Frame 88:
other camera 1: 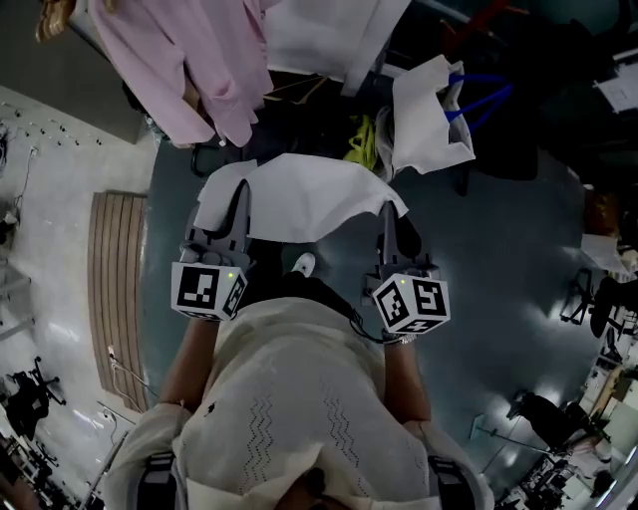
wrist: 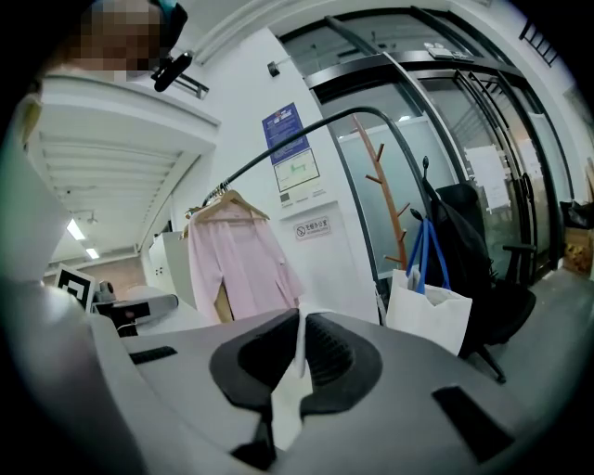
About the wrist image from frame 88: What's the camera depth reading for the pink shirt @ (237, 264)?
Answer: 21.3 in
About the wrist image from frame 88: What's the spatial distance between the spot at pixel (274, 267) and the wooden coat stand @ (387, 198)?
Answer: 26.7 in
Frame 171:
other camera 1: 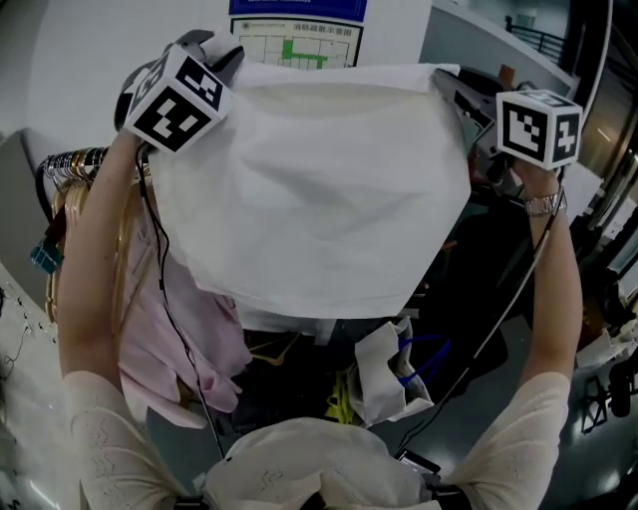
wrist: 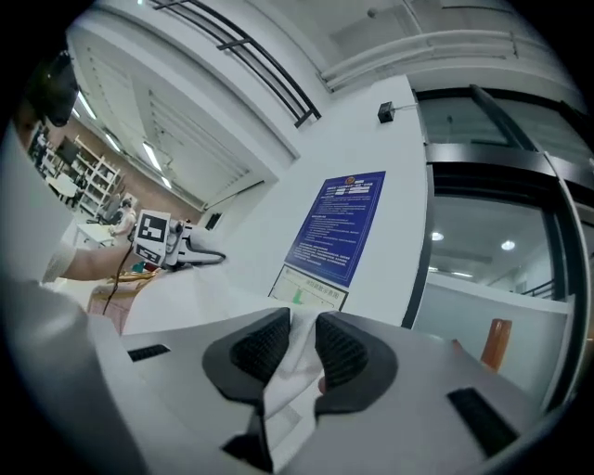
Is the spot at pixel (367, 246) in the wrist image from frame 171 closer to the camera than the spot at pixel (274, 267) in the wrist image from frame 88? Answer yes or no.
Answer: yes
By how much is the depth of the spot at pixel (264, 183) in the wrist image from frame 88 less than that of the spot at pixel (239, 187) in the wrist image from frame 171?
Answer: 37.1 in
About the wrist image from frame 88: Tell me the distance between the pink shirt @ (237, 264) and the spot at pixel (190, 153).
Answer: 68.2 in
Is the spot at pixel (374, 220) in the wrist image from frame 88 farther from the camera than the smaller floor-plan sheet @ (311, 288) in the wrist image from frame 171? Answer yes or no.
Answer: yes
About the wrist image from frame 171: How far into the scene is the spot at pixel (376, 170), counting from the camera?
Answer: 19.6 in
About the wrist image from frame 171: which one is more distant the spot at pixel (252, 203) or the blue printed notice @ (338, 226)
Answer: the spot at pixel (252, 203)
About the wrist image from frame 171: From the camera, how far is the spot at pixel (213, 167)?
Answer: 78.8 in
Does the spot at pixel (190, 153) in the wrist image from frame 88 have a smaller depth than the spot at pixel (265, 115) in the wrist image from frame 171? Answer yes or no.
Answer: no
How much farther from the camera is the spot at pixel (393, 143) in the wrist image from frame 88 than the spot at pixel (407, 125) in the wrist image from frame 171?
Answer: 16.3 in
